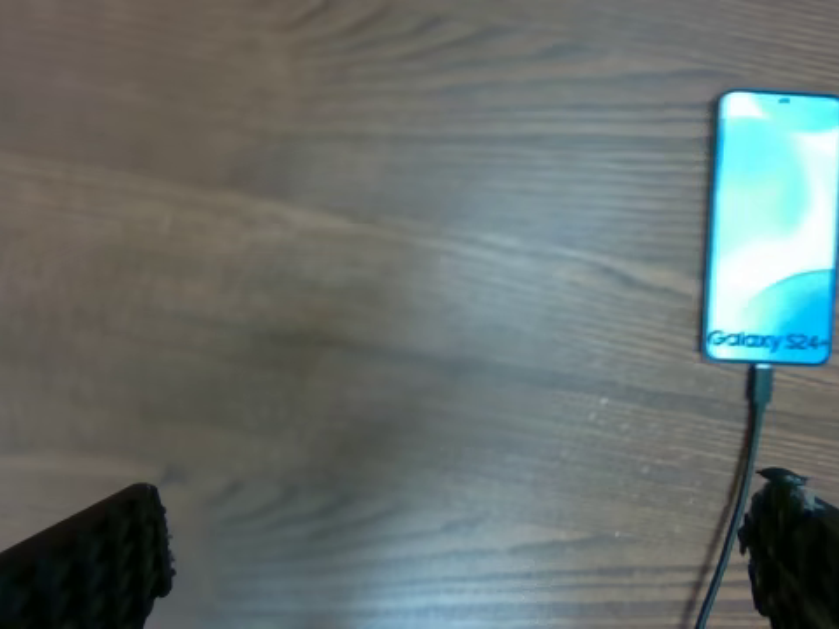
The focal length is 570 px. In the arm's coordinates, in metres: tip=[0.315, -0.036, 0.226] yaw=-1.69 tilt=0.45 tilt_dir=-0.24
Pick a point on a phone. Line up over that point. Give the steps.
Phone: at (780, 130)
Going straight down, the gripper lands at: (415, 370)
Error right in the image ≈ 0.208 m
Error up in the image ≈ 0.141 m
Image right, in the arm's axes = (cos(yaw), sin(yaw)) = (cos(-1.69), sin(-1.69)) = (-0.119, -0.993)
Image up, in the arm's axes = (-sin(yaw), cos(yaw)) = (0.993, -0.119)
Move = error right × image right + error up × image up = 0.208 × (-0.119, -0.993) + 0.141 × (0.993, -0.119) = (0.115, -0.223) m
New position = tip + move = (0.315, -0.036) + (0.115, -0.223) = (0.430, -0.259) m
Length of the move = √(0.115² + (-0.223)²) = 0.251 m
Already lined up (within 0.02 m)? 0.251 ≥ 0.02, so no
